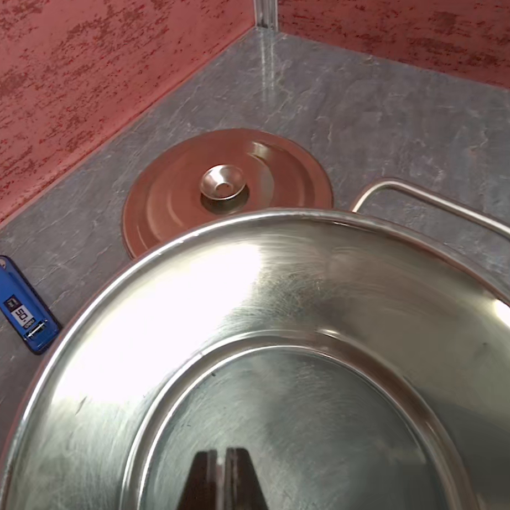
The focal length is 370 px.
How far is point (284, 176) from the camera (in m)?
0.472
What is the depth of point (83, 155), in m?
0.580
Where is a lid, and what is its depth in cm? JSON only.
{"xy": [231, 171], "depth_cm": 46.6}
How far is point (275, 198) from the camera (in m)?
0.452
